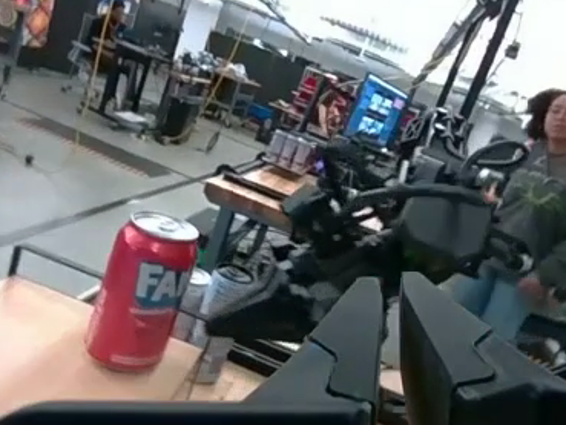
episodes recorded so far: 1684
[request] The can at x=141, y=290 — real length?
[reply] roughly 13.2cm
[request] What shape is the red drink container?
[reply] It's a cylinder that narrows a bit at the top.
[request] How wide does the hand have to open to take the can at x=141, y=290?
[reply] roughly 6.1cm
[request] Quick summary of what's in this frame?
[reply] A red can stands on a light wooden surface in front of black robot gripper parts, with a busy workshop and a few people in the background.
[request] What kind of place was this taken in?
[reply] It looks like an indoor robotics lab or workshop.
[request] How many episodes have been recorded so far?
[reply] 1684 episodes
